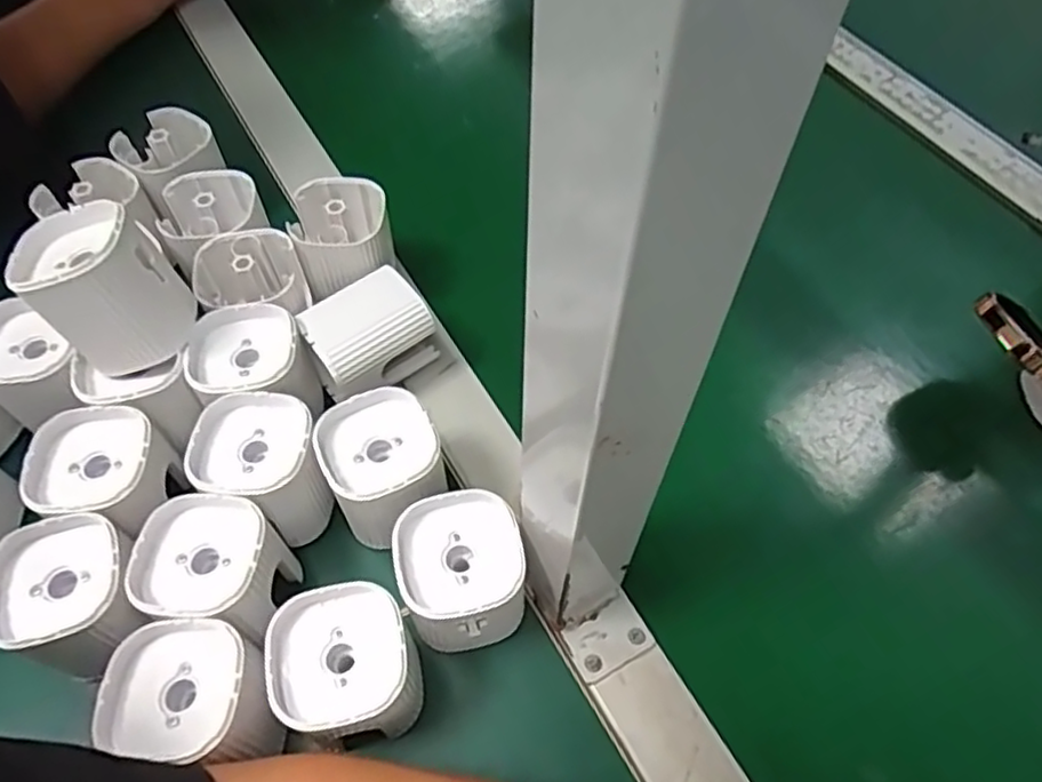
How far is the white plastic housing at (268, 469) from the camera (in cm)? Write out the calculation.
Edge pixels: (290, 395), (290, 546)
Actual size ≈ 7.4 cm
Apparent size = 546 − 395 = 151 px
Focal length ≈ 740 px
Distance = focal length × actual size / apparent size = 740 × 7.4 / 151 = 36.3 cm
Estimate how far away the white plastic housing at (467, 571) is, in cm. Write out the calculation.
Edge pixels: (459, 490), (459, 652)
Actual size ≈ 7.4 cm
Apparent size = 652 − 490 = 162 px
Distance = focal length × actual size / apparent size = 740 × 7.4 / 162 = 33.8 cm
